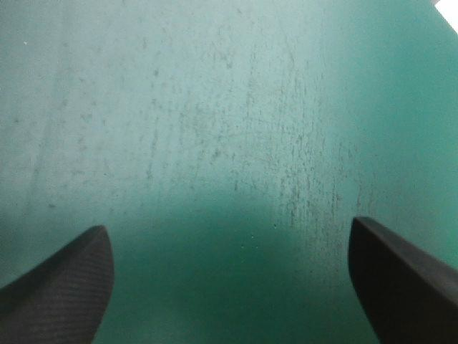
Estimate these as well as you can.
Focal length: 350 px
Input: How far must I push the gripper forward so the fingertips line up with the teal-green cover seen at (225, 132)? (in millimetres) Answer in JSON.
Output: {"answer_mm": 184}
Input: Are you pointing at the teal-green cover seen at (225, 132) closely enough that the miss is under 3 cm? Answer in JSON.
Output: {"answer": true}
